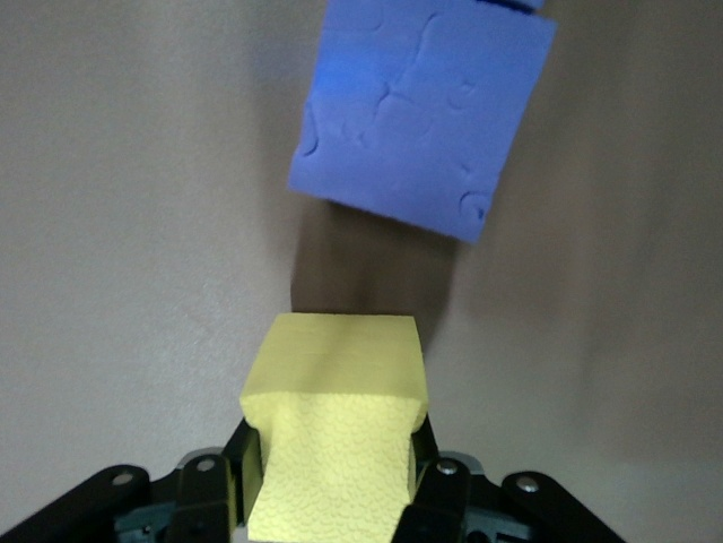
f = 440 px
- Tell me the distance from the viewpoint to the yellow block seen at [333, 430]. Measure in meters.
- 0.135 meters
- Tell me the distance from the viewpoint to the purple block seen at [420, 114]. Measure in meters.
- 0.121 meters
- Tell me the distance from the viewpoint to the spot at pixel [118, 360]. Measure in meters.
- 0.205 meters
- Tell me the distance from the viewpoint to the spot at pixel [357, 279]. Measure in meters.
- 0.200 meters
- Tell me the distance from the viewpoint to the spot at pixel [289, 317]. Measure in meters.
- 0.190 meters
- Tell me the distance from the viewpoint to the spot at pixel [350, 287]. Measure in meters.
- 0.201 meters
